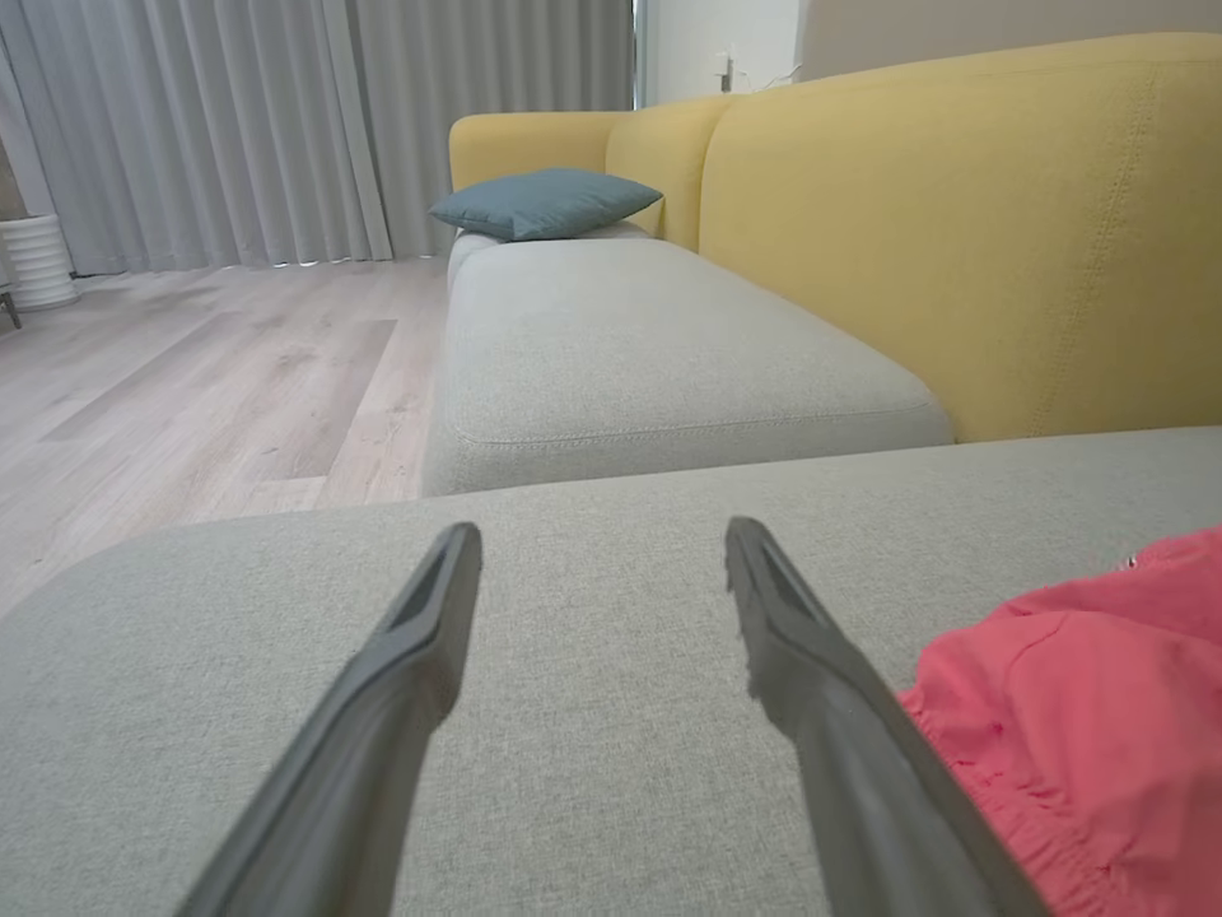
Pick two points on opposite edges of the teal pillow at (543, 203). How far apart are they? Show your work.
True size ~ 64.8 cm
Endpoints: (430, 210), (659, 197)
Size in the image = sqrt((659 - 430)**2 + (210 - 197)**2) = 229 px
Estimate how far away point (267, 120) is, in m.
3.07
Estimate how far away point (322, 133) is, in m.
3.14
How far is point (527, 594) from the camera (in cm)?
31.8
